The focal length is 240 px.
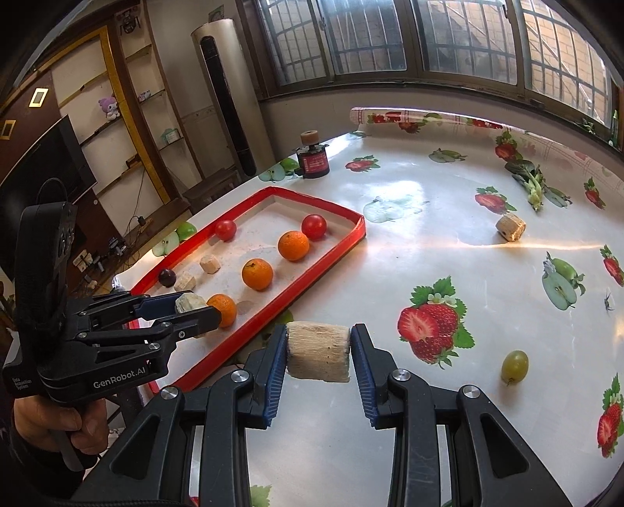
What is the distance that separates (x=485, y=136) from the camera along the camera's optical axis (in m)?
0.41

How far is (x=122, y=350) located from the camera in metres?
0.09

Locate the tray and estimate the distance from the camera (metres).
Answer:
(300, 290), 0.239 metres

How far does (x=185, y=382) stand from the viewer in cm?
17.4

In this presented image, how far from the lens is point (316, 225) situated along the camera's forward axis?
11.58 inches

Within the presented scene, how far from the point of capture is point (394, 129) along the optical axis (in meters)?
0.55

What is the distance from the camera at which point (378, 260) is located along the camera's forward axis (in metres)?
0.27

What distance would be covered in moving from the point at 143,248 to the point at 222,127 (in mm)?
1194

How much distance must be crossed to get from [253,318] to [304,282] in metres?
0.06

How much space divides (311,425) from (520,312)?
0.737 ft

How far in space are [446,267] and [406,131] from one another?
47.8 cm

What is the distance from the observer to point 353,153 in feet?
1.69

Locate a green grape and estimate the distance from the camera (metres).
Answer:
(514, 364), 0.131 metres

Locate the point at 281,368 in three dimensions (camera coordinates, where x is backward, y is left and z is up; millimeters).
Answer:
(-93, 15, -42)

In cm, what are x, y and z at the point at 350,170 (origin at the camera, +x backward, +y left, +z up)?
(-44.9, -6.4, 19.6)

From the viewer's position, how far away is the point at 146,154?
1.43m

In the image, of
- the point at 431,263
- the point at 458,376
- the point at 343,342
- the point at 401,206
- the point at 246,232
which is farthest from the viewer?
the point at 246,232

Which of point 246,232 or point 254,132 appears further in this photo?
point 254,132

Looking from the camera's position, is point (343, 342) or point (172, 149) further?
point (172, 149)
